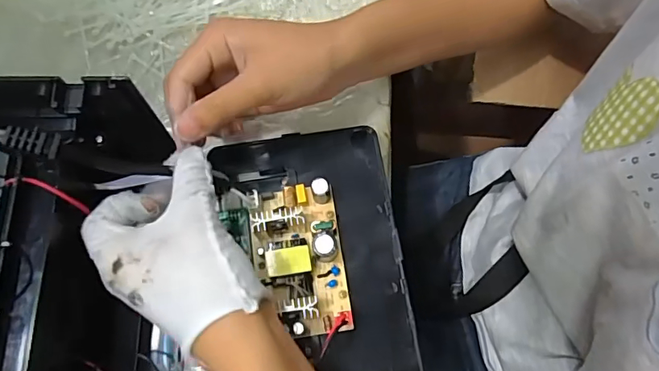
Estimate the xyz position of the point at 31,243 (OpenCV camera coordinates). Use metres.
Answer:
(-0.158, 0.031, 0.253)

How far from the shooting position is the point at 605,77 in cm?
34.1

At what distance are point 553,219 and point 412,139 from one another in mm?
635

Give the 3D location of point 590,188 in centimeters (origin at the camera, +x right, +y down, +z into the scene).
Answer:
(15.7, 0.2, 28.7)

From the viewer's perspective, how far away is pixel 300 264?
0.30 metres

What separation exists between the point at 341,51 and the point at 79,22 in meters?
0.24

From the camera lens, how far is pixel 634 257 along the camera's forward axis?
0.27 m

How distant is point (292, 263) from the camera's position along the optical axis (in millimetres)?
306

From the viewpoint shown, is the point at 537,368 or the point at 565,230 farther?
the point at 537,368

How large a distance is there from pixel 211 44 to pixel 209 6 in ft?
0.44

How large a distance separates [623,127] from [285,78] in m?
0.20

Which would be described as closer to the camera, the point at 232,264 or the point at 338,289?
the point at 232,264

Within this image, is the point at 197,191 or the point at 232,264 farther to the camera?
the point at 197,191

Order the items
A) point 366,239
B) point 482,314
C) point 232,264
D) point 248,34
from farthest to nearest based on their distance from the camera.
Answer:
point 482,314, point 366,239, point 248,34, point 232,264

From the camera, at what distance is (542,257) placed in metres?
0.35

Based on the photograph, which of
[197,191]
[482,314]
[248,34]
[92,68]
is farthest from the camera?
[482,314]

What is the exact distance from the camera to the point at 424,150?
0.96m

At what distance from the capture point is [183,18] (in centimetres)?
39.7

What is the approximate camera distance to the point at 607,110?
11.25 inches

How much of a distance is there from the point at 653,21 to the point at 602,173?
10.4cm

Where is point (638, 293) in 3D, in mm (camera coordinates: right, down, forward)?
(168, 59, 259)

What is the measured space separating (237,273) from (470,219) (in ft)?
1.11

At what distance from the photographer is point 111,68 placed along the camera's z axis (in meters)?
0.39
